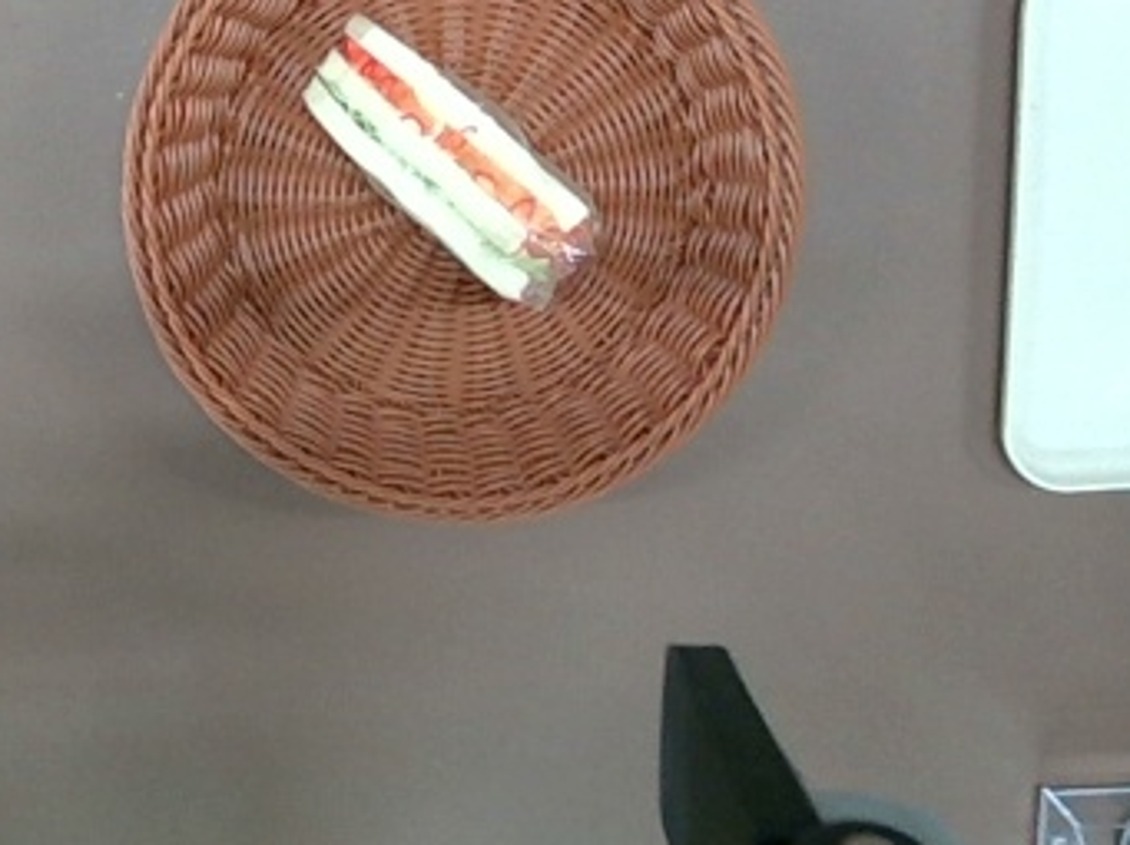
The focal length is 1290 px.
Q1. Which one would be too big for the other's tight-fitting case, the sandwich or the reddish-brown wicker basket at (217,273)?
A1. the reddish-brown wicker basket

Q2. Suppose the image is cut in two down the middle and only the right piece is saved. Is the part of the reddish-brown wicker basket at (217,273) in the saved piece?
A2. no

